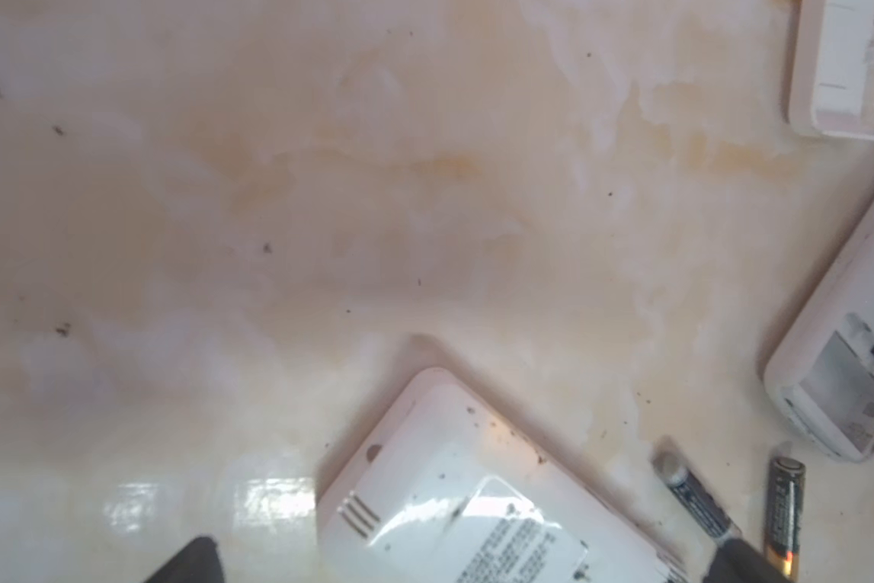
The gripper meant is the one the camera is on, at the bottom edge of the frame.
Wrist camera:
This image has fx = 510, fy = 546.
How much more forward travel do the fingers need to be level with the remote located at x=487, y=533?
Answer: 1.4in.
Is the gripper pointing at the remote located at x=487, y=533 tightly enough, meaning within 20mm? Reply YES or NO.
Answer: NO.
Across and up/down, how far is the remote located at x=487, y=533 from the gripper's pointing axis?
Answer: 0.3in right, 1.4in down.
